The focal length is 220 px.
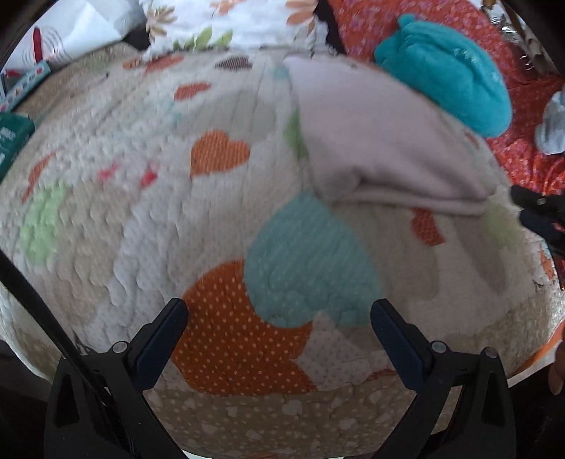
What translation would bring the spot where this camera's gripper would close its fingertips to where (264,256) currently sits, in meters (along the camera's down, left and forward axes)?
(-0.023, 0.009, 0.000)

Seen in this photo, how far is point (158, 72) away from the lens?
0.27 metres

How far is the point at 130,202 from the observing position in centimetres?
13.7

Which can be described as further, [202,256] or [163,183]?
[163,183]

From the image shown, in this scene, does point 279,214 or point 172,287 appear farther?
point 279,214

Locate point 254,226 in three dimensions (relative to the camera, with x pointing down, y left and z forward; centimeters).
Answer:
(-0.6, 1.6, 14.0)

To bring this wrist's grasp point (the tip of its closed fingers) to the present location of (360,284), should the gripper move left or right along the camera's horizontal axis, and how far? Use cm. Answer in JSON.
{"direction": "right", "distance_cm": 5.0}

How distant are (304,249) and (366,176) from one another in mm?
61

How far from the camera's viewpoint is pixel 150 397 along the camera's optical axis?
86 millimetres

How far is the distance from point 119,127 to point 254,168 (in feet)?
0.65

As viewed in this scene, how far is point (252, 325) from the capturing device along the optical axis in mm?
113

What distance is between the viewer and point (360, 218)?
14.9 centimetres

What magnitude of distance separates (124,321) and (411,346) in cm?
15.2

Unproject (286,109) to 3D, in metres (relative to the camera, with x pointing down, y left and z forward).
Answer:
(-0.141, -0.008, 0.214)

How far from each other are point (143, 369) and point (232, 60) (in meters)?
0.44

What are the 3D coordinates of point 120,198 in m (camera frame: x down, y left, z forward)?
(-0.030, 0.127, 0.138)

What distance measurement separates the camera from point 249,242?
0.440ft

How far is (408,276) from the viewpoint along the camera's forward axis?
0.13 m

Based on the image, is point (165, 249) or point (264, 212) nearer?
point (165, 249)

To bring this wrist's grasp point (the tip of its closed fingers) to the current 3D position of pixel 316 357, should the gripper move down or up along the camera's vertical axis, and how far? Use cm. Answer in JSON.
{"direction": "down", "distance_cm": 3.4}

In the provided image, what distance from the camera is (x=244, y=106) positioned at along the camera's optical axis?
0.21 meters

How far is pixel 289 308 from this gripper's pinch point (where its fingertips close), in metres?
0.01

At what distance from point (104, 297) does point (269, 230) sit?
0.403 feet

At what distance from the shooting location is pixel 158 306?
10.9 centimetres
